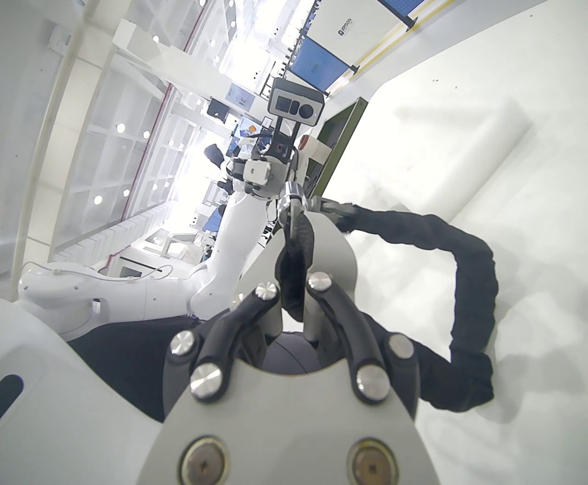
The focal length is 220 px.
What's the 3D distance the spot at pixel x=236, y=57 to the white roll at x=500, y=133 (m)?
The distance separating the spot at pixel x=236, y=57 and the white roll at x=500, y=133 is roughly 7.55 metres.
Tell me if the white roll at x=500, y=133 is farther away than the spot at pixel x=478, y=352. Return a boolean.
true
Q: distance between the spot at pixel x=162, y=223 and the spot at pixel x=329, y=348 (m)?
Between the spot at pixel x=162, y=223 and the spot at pixel x=329, y=348, the distance is 7.77 metres.
